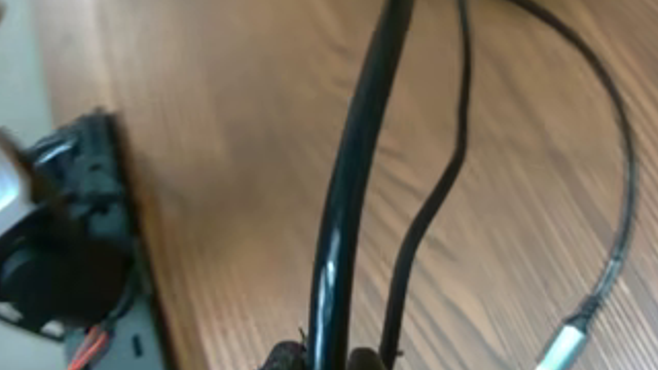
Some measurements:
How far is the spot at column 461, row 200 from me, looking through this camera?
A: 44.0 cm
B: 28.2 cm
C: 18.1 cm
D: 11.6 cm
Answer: A
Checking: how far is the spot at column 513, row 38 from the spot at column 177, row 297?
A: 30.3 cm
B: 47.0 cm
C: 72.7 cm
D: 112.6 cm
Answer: A
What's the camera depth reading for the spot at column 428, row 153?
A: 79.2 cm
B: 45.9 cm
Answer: B
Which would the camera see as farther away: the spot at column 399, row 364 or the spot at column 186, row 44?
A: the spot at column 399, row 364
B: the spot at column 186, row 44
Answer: B
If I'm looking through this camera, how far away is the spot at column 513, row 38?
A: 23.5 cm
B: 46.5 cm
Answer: B
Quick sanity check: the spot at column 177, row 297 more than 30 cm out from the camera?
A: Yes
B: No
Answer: A
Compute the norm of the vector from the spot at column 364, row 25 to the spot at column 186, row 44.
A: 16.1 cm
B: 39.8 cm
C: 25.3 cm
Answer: A
